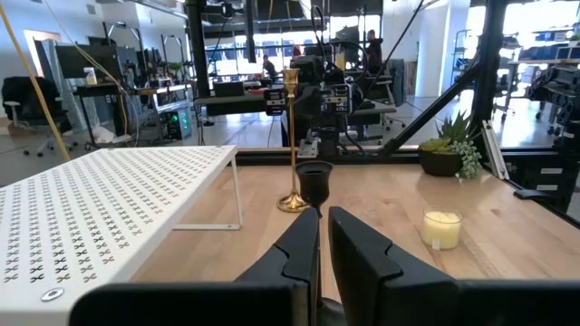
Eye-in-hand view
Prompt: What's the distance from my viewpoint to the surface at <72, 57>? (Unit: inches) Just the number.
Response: 123.0

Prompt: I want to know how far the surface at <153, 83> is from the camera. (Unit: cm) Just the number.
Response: 354.5

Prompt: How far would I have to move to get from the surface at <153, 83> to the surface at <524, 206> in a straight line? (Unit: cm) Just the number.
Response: 384.4

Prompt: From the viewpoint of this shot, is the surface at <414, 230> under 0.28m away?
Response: No

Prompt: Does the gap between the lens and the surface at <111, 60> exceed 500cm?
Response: No

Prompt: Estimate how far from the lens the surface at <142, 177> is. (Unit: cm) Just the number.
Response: 32.7

